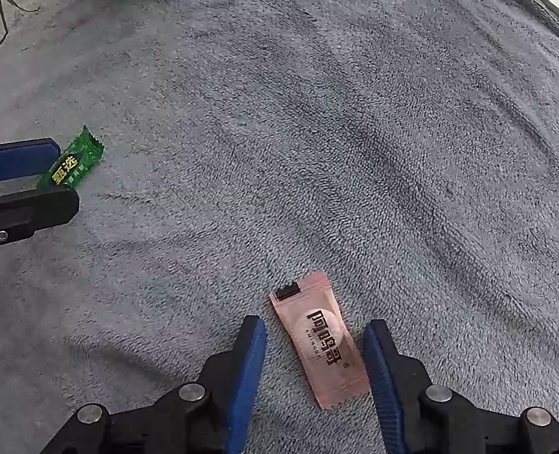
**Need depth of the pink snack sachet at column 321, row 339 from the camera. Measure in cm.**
12.0 centimeters

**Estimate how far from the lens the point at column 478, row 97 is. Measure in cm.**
14.3 centimeters

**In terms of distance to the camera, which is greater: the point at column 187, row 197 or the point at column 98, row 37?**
the point at column 98, row 37

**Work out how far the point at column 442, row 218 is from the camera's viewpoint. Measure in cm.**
12.9 centimeters

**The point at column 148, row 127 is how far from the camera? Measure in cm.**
15.2 centimeters

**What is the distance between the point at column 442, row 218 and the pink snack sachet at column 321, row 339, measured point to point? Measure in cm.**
6.9 centimeters

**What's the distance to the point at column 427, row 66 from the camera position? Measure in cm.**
14.9 centimeters

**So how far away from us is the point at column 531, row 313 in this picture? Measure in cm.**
11.4 centimeters

